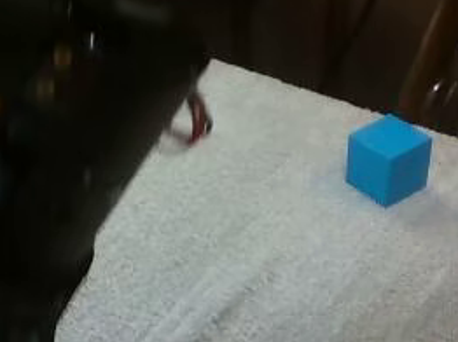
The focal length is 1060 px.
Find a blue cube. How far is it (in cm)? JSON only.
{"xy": [388, 152], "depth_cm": 69.0}
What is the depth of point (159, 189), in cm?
75.4
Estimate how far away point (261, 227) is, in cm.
71.8
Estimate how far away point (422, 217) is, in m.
0.718
